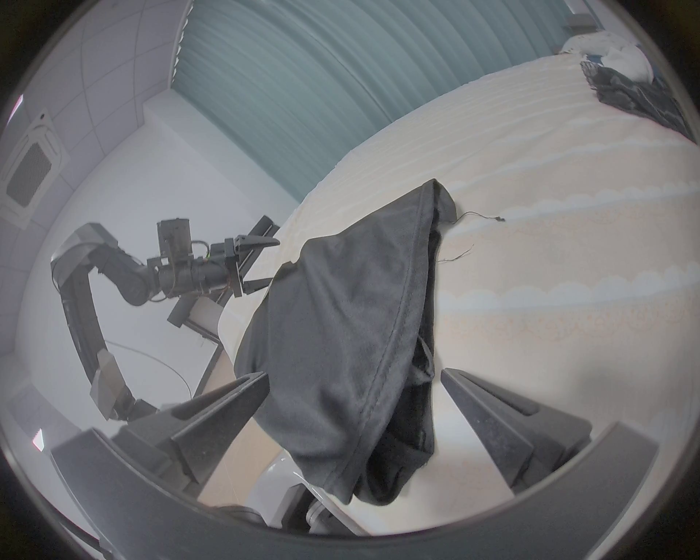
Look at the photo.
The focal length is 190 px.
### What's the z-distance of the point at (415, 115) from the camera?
~0.69 metres

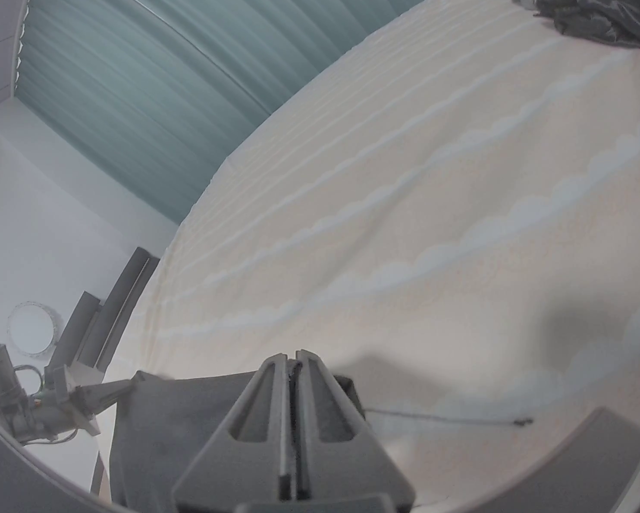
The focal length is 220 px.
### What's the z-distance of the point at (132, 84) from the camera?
~0.97 metres

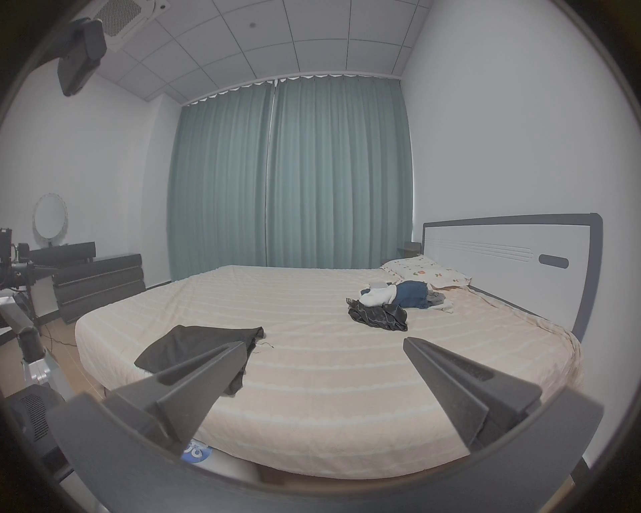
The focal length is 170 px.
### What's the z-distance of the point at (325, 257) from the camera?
~1.96 metres

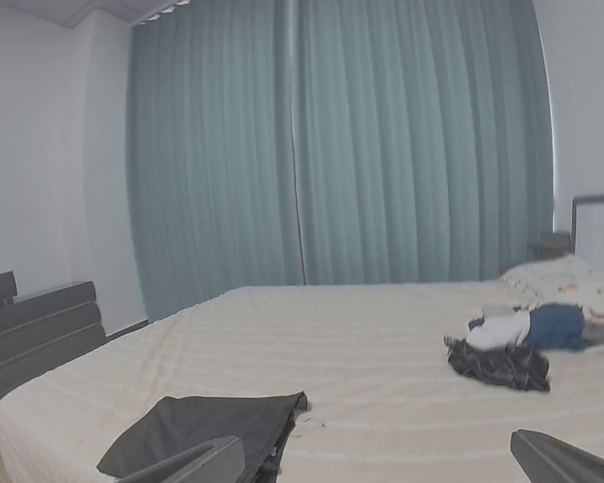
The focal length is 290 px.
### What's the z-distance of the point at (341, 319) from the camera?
~1.04 metres

